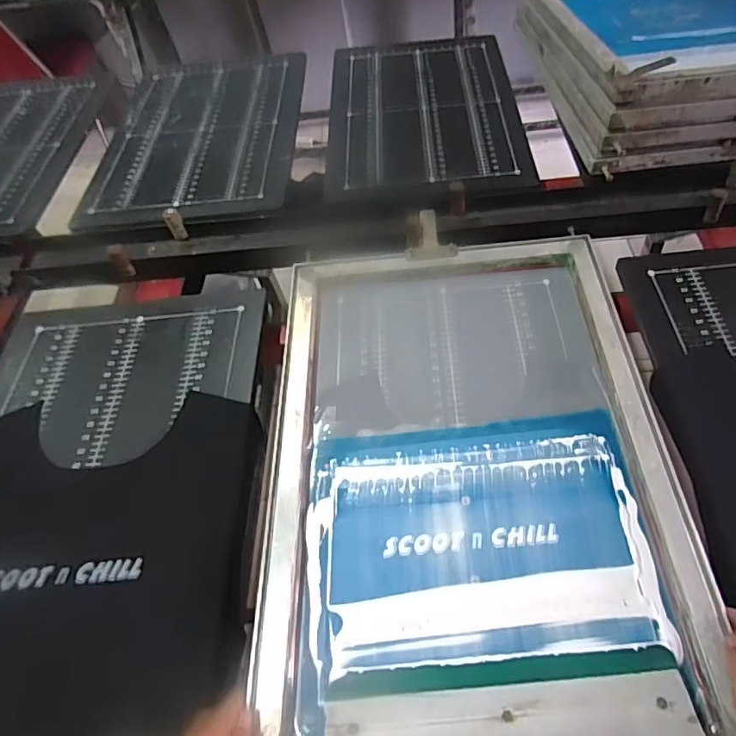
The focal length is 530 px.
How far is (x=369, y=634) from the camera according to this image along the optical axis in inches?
22.26

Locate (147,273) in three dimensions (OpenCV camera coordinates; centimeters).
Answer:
(-35.1, -15.6, 90.2)

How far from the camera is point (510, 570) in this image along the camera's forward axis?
0.571 metres

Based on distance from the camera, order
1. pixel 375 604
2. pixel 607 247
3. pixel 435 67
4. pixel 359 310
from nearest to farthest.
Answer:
1. pixel 375 604
2. pixel 359 310
3. pixel 435 67
4. pixel 607 247

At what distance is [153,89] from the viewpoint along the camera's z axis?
1.240 metres

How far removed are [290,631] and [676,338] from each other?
1.983 ft

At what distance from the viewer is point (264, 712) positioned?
0.522m

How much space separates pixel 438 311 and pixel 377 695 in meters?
0.480

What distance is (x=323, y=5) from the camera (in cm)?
209.0

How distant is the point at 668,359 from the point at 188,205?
2.742 ft

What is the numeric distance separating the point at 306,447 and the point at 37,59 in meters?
2.195

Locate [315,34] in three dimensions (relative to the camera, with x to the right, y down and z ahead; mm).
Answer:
(-205, -1389, 2178)

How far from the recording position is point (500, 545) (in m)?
0.586

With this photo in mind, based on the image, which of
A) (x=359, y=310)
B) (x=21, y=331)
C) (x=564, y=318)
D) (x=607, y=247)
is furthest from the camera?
(x=607, y=247)

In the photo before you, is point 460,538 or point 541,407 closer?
point 460,538

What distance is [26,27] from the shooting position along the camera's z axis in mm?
2047

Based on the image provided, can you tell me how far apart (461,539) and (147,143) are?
1011mm

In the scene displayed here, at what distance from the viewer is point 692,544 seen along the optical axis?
523 millimetres

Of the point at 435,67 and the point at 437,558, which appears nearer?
the point at 437,558

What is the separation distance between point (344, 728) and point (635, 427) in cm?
43.6

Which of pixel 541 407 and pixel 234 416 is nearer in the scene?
pixel 541 407

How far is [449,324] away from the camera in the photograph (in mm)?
760

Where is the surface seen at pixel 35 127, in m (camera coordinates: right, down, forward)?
(-0.706, -0.521, 1.208)
